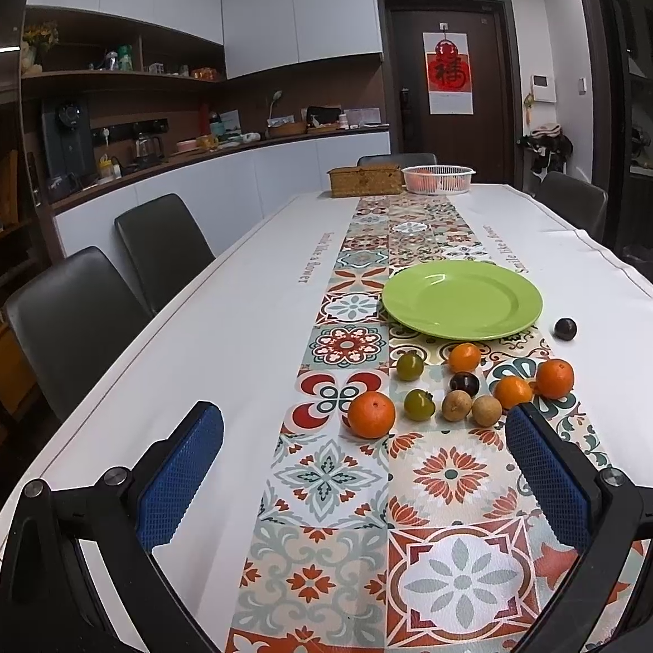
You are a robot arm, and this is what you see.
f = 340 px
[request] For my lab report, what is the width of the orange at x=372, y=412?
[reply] 3.9 cm
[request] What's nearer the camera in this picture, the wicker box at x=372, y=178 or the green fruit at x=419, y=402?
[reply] The green fruit is the nearer one.
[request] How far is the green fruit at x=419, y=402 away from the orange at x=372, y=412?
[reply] roughly 4.3 cm
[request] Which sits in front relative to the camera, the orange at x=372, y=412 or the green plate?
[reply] Should be the orange.
